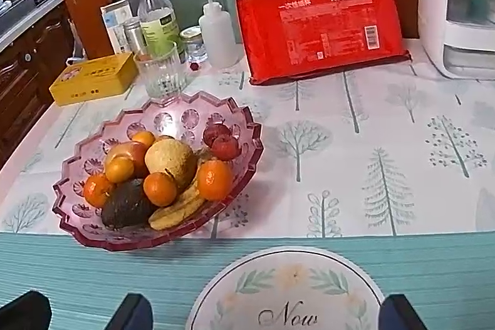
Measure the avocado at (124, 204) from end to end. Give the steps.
Real size ~ 5.2 cm
Edge pixels: (115, 186), (134, 225)
Apparent size = sqrt((134 - 115)**2 + (225 - 186)**2) = 43 px
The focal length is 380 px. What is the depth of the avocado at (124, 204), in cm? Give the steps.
Depth = focal length * real size / apparent size = 380 * 5.2 / 43 = 46.0 cm
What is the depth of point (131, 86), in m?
0.740
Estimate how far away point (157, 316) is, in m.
0.387
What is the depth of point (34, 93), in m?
1.535
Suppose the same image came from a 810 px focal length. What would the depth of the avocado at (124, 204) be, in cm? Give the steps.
Depth = focal length * real size / apparent size = 810 * 5.2 / 43 = 98.0 cm
